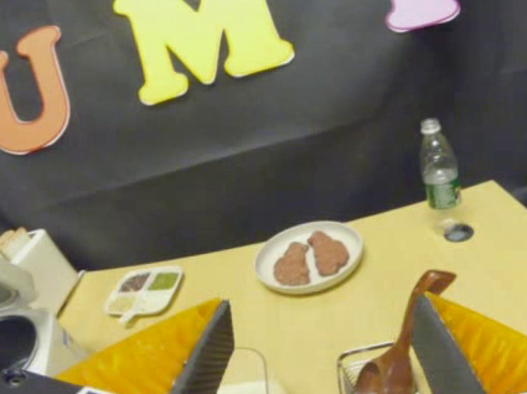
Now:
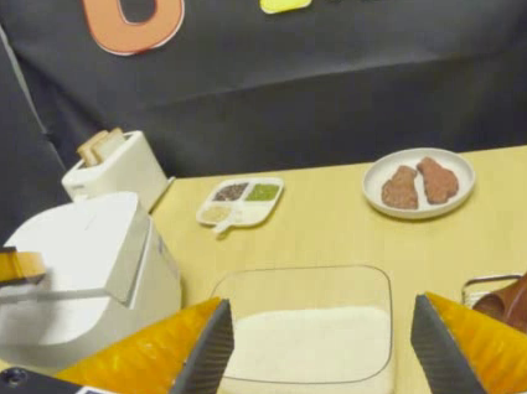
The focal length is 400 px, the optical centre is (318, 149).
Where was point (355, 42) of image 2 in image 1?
[234, 125]
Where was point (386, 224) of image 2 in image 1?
[280, 301]
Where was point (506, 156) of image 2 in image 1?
[394, 218]
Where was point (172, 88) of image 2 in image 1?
[68, 185]
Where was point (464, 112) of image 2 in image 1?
[348, 181]
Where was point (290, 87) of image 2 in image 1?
[176, 174]
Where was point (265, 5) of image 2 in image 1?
[144, 97]
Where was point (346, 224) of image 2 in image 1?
[242, 305]
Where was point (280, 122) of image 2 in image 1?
[173, 208]
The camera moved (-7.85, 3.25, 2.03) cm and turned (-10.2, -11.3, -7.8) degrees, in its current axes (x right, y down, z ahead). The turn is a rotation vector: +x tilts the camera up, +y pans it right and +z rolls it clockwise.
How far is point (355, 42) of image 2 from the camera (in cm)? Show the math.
Match in image 1: (234, 125)
Lens distortion: too large to triangulate
Depth by eye ≈ 83.9 cm
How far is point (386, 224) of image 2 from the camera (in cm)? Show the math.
Match in image 1: (280, 301)
Lens distortion: too large to triangulate
Depth by eye ≈ 63.7 cm
